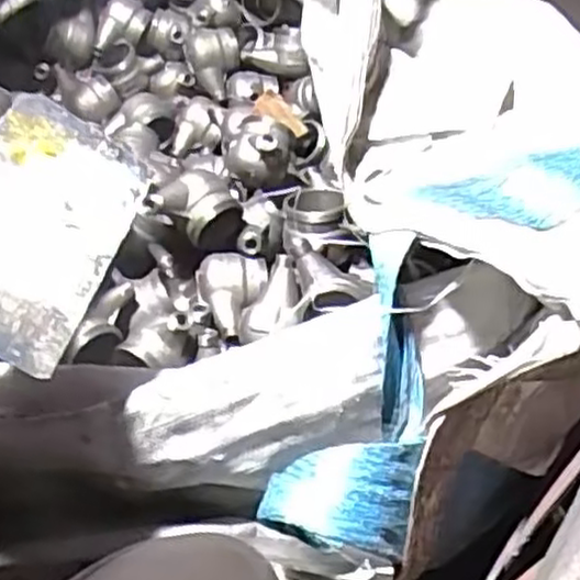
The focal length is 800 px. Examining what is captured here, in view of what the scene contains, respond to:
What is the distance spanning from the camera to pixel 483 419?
58.0cm

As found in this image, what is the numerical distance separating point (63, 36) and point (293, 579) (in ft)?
3.151

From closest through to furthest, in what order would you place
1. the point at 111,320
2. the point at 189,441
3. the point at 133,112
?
the point at 189,441
the point at 111,320
the point at 133,112

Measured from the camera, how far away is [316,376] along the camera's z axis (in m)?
0.622

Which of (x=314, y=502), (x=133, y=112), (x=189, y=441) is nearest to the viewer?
(x=314, y=502)

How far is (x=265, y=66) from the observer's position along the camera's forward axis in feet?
4.040

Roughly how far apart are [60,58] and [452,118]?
71.5 centimetres

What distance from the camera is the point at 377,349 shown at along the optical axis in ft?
2.122

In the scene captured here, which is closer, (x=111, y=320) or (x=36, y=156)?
(x=36, y=156)

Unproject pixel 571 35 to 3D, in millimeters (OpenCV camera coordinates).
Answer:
(319, -288, 901)

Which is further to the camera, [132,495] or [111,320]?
[111,320]

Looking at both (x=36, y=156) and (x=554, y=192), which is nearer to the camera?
(x=36, y=156)

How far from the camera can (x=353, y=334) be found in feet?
2.084

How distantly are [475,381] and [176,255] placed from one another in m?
0.522

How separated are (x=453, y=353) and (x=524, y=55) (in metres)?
0.430

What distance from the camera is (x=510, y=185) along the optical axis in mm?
738

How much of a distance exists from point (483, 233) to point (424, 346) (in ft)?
0.352

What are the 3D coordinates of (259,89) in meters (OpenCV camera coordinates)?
(-0.048, -0.318, 1.247)

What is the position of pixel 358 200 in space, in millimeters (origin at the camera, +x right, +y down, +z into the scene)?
(68, -89, 787)

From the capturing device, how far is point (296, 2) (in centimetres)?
117.9

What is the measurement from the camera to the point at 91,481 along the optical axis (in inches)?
23.56

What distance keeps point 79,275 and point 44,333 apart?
0.056 metres

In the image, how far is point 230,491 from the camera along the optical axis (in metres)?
0.642
